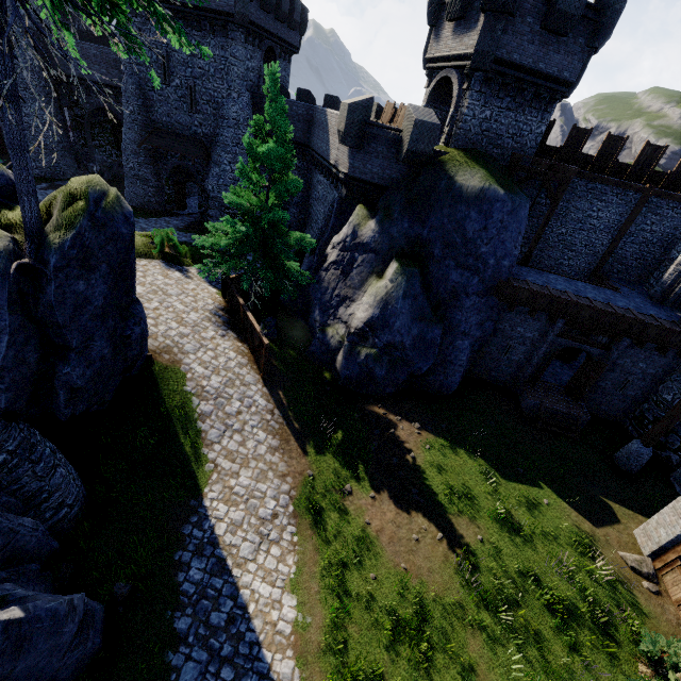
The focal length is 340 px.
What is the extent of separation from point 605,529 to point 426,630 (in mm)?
8560

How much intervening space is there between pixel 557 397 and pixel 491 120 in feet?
47.3

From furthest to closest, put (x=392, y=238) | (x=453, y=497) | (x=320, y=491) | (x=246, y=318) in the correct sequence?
(x=392, y=238)
(x=246, y=318)
(x=453, y=497)
(x=320, y=491)

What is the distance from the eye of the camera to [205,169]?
93.9 feet

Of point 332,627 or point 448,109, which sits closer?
point 332,627

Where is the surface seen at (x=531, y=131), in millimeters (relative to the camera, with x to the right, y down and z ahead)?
(9799, -10727, 17469)

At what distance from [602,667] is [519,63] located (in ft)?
72.3

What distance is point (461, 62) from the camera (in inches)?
624

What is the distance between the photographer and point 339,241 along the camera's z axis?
17.9 m

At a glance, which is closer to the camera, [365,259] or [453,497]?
[453,497]

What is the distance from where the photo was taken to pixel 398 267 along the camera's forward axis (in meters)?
15.8

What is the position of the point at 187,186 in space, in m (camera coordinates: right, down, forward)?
(-15.67, -15.78, 34.94)

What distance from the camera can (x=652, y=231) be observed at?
64.7 ft

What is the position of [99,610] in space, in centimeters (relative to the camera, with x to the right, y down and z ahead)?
(-549, 614, 775)

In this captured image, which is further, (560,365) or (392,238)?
(560,365)

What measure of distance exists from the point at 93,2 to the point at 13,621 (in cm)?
1041

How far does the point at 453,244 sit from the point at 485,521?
11783 millimetres

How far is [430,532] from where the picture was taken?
11.7m

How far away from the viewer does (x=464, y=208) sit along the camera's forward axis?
15930 millimetres

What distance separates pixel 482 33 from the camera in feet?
47.0

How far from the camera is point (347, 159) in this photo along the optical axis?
18156mm

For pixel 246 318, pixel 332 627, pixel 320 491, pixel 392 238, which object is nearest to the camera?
pixel 332 627

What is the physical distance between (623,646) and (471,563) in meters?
4.50
